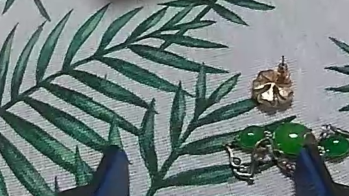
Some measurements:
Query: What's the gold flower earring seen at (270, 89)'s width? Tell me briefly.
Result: To grasp the gold flower earring seen at (270, 89), the gripper must open about 0.6 inches.
